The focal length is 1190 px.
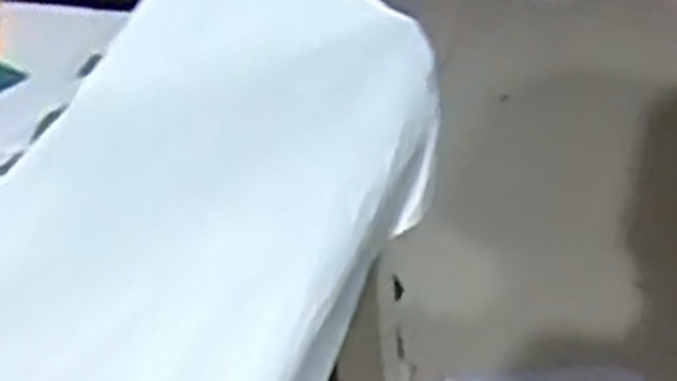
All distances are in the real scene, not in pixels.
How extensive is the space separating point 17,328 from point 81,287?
48mm

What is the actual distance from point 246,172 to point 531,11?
169.0 cm

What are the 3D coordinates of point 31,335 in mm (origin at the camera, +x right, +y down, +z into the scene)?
(-187, 88, 740)

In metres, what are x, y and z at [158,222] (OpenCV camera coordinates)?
(-0.121, 0.022, 0.808)

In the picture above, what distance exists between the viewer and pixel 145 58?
0.926 meters

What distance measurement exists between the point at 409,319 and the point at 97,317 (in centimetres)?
96.3

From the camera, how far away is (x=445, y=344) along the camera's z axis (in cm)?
171.3

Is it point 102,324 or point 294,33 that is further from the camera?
point 294,33

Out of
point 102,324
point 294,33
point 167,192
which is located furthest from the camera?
point 294,33

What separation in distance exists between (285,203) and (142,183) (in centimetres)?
9.9

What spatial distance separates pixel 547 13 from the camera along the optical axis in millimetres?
2432

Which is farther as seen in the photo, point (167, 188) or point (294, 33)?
point (294, 33)

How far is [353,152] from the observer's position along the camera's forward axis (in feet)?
2.872

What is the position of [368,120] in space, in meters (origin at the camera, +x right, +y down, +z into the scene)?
(0.023, -0.054, 0.912)

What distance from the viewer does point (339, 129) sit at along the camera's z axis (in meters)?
0.894

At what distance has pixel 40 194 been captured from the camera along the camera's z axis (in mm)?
821

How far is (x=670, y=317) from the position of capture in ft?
5.859

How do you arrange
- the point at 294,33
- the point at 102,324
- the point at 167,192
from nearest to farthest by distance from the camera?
the point at 102,324
the point at 167,192
the point at 294,33

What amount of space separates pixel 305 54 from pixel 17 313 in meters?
0.323

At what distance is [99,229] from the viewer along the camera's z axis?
2.615 ft

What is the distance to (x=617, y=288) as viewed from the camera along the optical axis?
69.36 inches

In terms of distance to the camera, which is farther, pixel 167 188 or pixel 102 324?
pixel 167 188

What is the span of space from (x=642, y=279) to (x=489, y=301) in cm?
24.6
